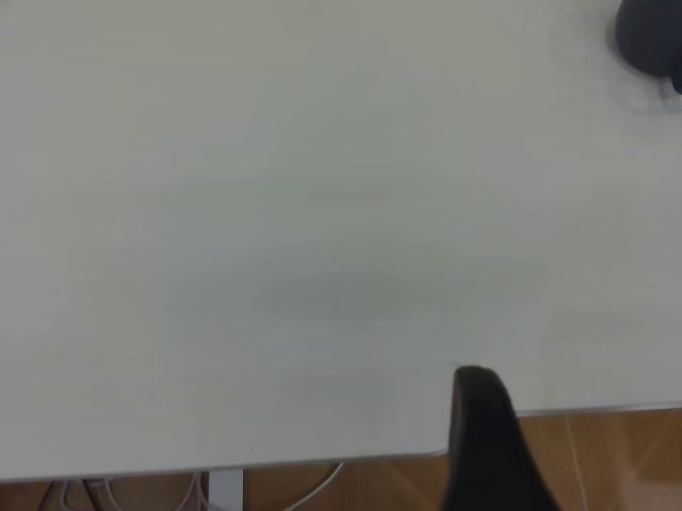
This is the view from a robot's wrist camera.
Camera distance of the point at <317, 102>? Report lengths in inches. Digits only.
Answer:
20.5
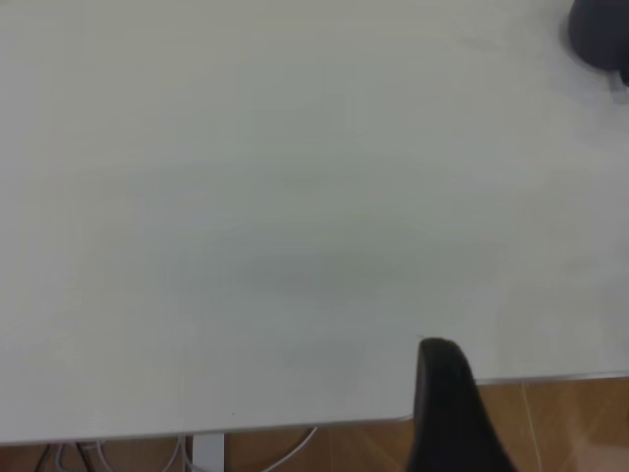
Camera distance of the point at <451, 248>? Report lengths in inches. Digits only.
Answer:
18.3
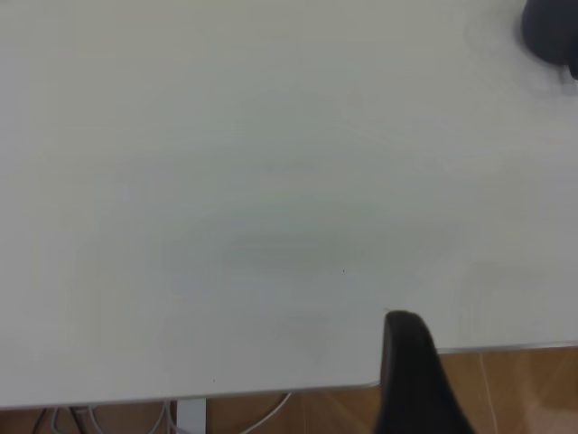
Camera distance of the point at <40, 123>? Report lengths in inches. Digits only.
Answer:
19.6
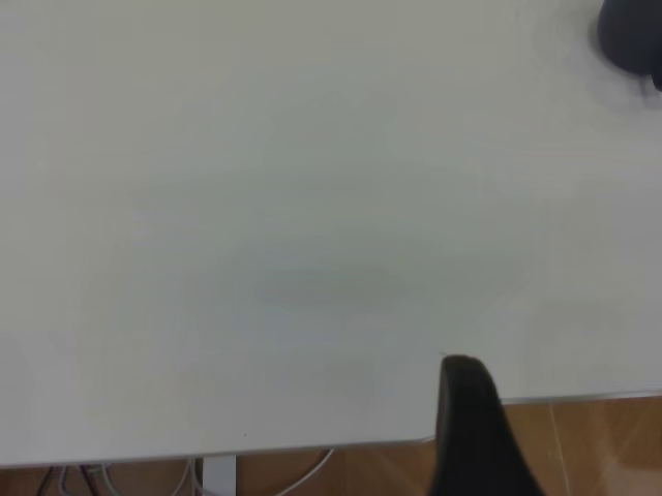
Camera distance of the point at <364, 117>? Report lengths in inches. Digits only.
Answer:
20.3
